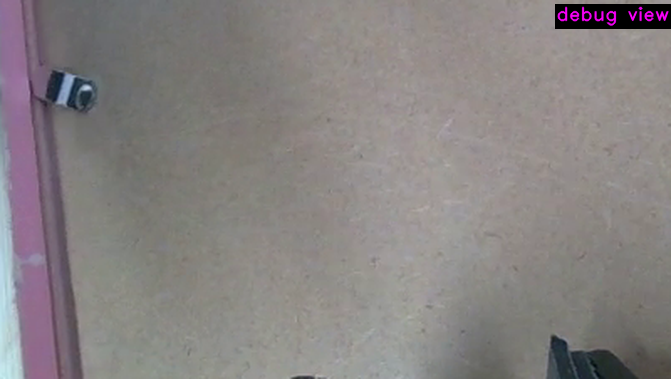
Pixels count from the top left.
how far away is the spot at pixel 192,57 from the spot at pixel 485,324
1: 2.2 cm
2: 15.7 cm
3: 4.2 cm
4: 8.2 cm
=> 4
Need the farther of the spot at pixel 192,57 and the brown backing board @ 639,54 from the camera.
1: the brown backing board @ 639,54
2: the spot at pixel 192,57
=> 2
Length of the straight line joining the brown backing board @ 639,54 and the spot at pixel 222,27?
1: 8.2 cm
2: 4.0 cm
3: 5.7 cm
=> 1
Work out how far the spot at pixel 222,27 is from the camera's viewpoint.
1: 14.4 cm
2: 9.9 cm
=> 1
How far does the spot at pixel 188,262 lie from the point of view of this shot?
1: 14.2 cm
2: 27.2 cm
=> 1
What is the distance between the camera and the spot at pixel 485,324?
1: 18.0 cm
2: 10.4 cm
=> 2
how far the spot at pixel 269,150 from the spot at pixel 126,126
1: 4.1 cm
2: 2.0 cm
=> 1
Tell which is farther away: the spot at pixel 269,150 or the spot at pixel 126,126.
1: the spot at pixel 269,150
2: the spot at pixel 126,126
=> 2
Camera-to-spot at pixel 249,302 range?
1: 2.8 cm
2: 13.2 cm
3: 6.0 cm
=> 2
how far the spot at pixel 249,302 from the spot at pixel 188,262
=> 1.7 cm.
